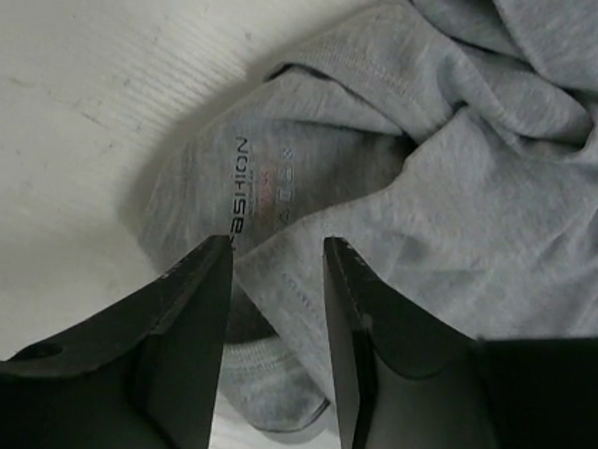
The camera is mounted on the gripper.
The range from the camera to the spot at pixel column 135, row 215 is 183 mm.
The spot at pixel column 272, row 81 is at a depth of 173 mm.
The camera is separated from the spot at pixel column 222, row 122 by 165 mm.
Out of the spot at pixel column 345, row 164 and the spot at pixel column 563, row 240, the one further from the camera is the spot at pixel column 563, row 240.
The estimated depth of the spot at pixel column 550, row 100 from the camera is 211 mm.
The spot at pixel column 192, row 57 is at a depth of 184 mm.
